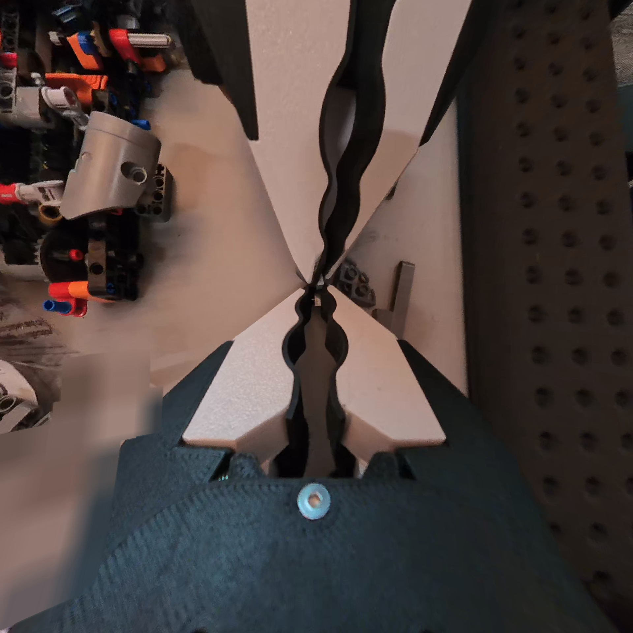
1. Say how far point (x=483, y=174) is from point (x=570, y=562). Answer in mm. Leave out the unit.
208
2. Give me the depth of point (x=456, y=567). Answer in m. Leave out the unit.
0.042
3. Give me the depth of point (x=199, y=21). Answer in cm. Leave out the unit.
5.9
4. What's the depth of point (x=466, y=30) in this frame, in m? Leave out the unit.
0.077
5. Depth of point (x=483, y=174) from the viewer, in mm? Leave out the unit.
157
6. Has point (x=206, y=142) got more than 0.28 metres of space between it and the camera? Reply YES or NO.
NO
